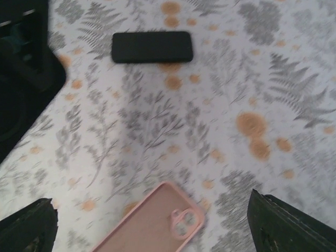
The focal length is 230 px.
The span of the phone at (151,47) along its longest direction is 14.6 centimeters.
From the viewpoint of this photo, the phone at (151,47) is 40.9 centimeters away.
